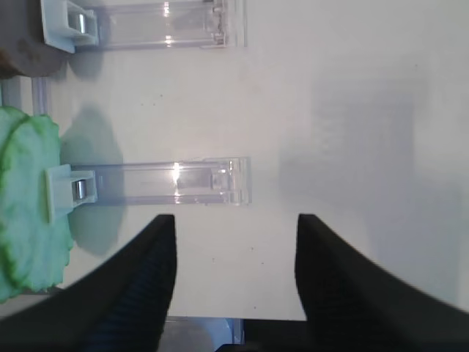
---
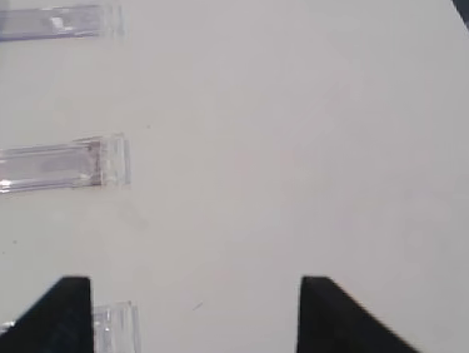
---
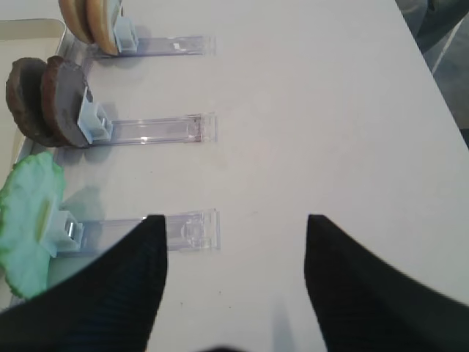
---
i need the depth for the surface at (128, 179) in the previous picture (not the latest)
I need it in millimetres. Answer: 396
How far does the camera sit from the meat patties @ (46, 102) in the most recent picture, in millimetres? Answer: 323
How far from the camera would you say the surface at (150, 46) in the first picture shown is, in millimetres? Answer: 288
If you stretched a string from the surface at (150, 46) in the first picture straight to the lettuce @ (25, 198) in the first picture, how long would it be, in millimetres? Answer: 146
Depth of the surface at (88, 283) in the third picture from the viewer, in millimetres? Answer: 76
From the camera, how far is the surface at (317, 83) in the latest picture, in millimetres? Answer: 451
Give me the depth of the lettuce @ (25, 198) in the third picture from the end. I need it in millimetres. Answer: 231
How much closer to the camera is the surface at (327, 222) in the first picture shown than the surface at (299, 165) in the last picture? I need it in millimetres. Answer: 94
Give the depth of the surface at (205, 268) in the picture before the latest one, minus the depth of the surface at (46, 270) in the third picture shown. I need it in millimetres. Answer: 55
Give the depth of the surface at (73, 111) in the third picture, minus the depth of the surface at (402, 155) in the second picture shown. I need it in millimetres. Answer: -58
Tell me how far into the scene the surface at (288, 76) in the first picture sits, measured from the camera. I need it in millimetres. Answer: 281
